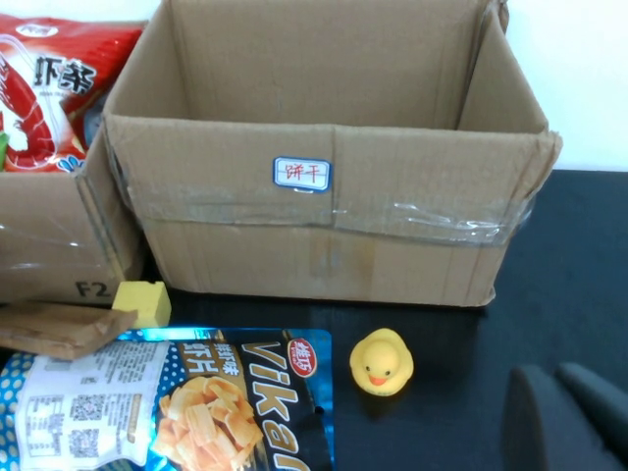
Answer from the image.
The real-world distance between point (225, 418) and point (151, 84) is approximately 26.6 centimetres.
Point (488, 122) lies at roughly 47.8 centimetres from the camera.
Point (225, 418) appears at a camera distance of 40.1 centimetres.
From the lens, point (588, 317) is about 50.1 centimetres away.
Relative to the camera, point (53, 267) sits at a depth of 47.2 centimetres.
